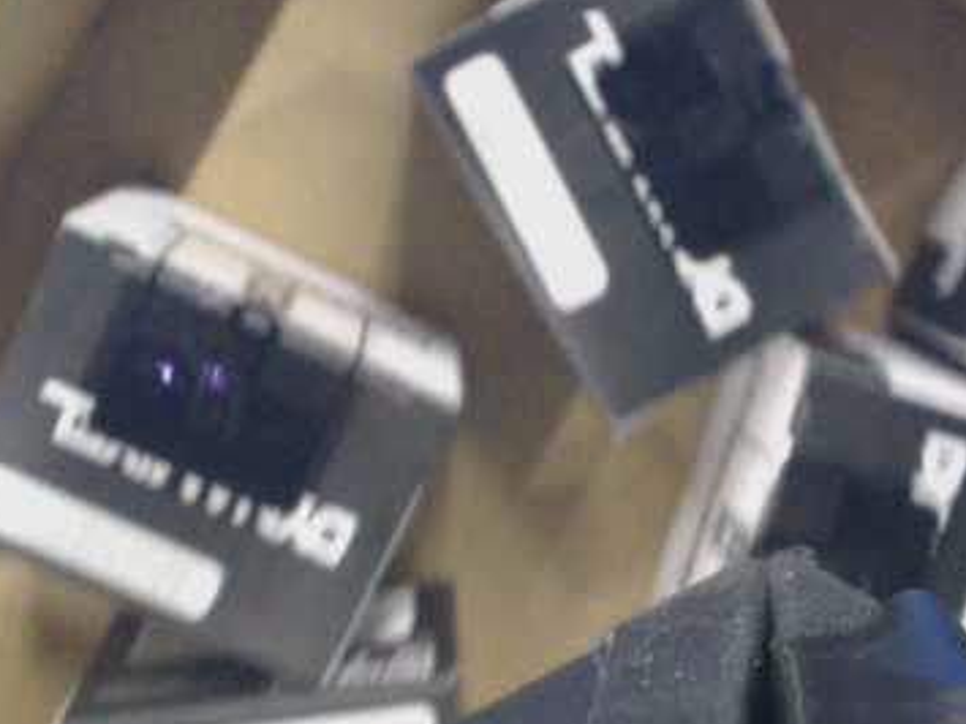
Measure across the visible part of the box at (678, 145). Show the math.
Real span ≈ 4.6 cm
Opposite edges: (499, 236), (796, 87)
Apparent span = √((796 - 499)² + (236 - 87)²) = 332 px
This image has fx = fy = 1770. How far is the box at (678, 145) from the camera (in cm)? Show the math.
Distance from the camera = focal length · real span / apparent span = 1770 · 4.6 / 332 = 24.5 cm
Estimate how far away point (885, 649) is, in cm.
12.4
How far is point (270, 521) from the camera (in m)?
0.254
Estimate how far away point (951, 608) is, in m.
0.271
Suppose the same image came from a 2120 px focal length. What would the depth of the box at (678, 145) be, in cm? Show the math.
Distance from the camera = focal length · real span / apparent span = 2120 · 4.6 / 332 = 29.4 cm
